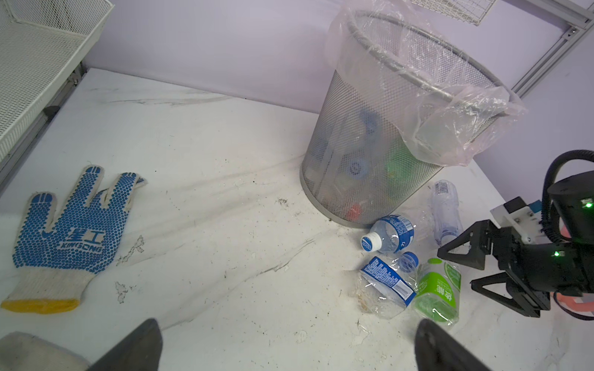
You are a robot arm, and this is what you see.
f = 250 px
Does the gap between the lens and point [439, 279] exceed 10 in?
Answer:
yes
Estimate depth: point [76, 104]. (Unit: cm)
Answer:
~47.5 cm
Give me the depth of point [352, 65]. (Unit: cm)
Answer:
~33.0 cm
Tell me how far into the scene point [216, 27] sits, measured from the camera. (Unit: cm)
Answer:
~56.8 cm
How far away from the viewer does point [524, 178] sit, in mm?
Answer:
~786 mm
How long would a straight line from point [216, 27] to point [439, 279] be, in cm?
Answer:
~65.0 cm
